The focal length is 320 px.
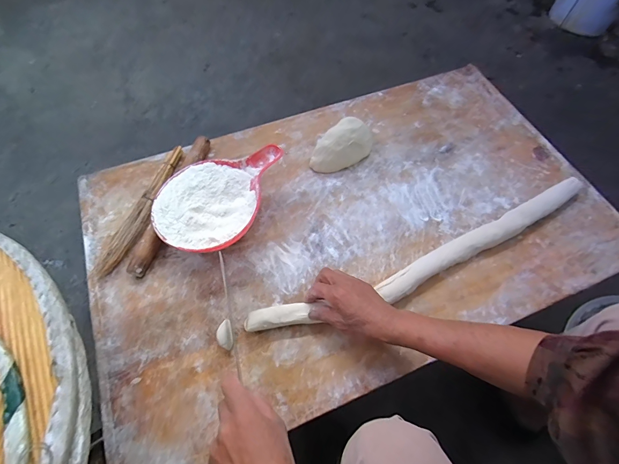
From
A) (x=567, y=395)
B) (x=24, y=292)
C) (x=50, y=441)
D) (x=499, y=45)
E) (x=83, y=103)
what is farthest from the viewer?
(x=499, y=45)

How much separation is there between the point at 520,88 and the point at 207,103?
1215 mm

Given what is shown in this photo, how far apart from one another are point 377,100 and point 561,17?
143.5cm

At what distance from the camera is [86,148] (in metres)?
1.092

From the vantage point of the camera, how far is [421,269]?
0.500 m

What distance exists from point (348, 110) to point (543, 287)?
486 millimetres

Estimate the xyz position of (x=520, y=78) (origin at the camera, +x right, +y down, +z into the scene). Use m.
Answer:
(0.824, -0.601, 1.259)

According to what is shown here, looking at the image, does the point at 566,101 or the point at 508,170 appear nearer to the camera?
the point at 508,170

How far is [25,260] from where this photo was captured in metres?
0.403

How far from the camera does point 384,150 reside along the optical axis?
0.639 metres

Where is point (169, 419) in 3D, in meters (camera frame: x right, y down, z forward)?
(-0.187, 0.250, 0.428)

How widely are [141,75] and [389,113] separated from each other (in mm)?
1090

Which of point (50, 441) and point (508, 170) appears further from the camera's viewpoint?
point (508, 170)

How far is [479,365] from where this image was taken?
34.1cm

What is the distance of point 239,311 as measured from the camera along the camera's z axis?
0.493m

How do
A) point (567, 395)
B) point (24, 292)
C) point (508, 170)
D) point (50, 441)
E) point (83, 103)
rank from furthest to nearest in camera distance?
point (83, 103) > point (508, 170) > point (24, 292) > point (50, 441) > point (567, 395)

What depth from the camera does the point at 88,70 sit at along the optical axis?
4.156 feet

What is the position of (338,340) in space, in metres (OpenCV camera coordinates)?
(0.042, 0.160, 0.473)

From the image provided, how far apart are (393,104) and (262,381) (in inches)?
23.85

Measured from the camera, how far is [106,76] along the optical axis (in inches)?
48.93

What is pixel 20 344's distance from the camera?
0.356 meters

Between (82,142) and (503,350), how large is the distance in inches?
51.54

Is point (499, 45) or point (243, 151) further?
point (499, 45)
